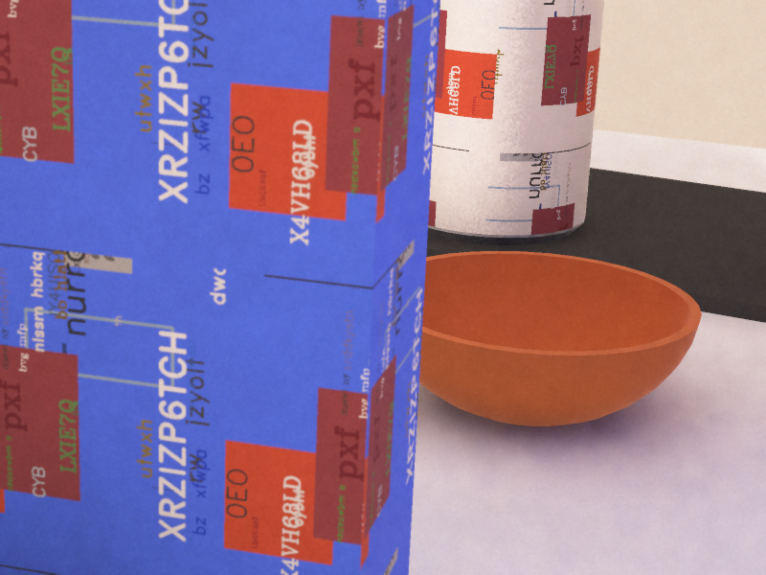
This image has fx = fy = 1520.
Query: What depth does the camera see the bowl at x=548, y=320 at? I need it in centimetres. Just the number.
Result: 46.1
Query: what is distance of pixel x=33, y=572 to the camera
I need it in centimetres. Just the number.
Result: 24.2
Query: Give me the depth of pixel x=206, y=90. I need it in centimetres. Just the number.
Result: 21.2
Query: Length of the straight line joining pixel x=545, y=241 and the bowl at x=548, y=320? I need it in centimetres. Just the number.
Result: 11.0
